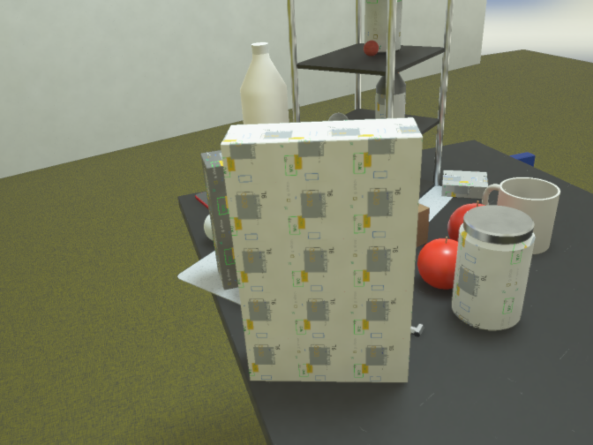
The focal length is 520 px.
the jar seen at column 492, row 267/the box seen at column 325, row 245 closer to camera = The box
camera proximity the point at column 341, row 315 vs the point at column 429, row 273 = The point at column 341, row 315
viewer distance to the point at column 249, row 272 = 552 millimetres
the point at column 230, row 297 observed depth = 777 millimetres
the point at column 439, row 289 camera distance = 773 millimetres
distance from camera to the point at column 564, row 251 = 847 millimetres
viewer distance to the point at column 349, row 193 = 502 millimetres
